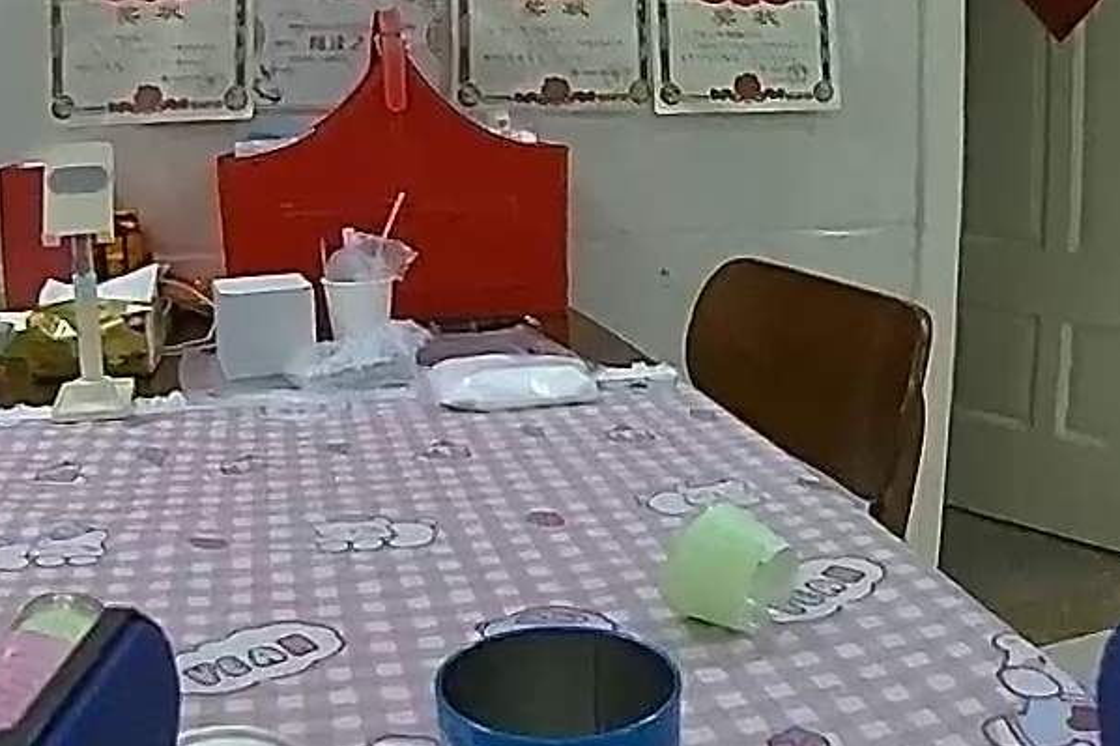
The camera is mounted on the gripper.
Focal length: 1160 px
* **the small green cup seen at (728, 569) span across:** 5.7 centimetres
